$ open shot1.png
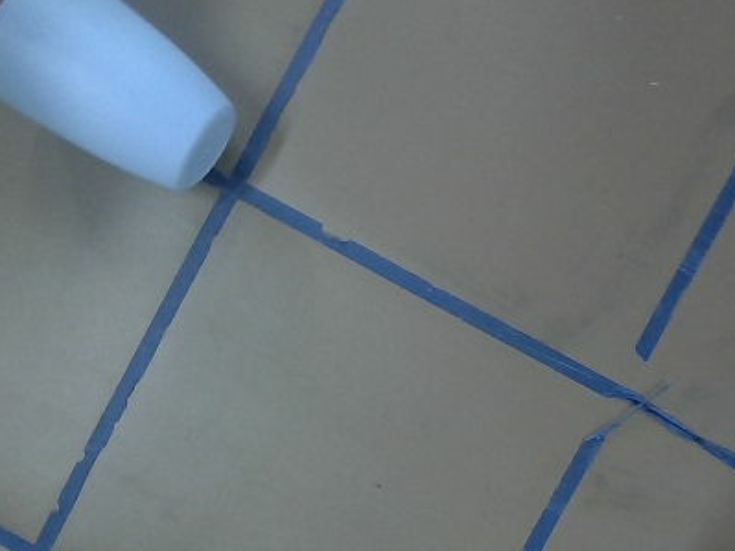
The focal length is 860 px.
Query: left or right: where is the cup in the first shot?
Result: left
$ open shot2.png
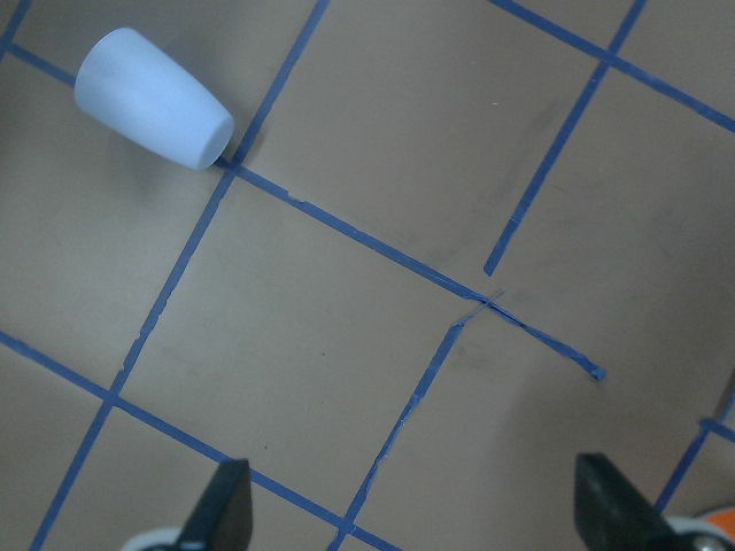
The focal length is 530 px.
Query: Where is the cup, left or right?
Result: left
